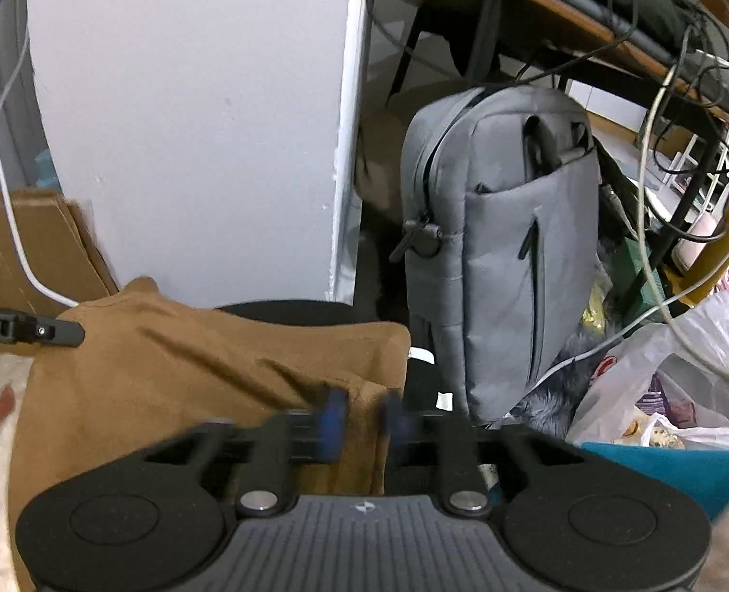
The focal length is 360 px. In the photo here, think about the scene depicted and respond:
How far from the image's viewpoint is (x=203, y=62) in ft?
0.49

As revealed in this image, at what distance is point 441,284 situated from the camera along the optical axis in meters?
0.25

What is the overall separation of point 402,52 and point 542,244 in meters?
0.61

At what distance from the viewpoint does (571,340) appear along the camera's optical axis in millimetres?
427

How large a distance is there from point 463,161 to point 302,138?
0.324 ft

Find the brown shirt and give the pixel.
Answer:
(187, 366)

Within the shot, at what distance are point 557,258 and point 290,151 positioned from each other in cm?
24.5

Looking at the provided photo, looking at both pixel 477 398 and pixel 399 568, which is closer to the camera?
pixel 399 568

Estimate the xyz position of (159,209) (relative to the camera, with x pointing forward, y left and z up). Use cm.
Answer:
(21.7, 14.4, 6.3)

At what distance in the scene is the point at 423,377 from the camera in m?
0.27

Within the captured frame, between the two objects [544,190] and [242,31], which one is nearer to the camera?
[242,31]

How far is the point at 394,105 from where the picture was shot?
1.773ft

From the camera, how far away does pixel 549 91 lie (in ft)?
0.89

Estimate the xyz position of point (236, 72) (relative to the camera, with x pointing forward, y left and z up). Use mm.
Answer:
(155, 68, 121)

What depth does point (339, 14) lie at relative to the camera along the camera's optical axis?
0.14 metres

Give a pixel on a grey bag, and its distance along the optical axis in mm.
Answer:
(504, 238), 240 mm

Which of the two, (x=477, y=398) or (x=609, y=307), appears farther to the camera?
(x=609, y=307)

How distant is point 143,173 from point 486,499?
0.828ft

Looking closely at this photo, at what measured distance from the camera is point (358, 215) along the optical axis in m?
0.49
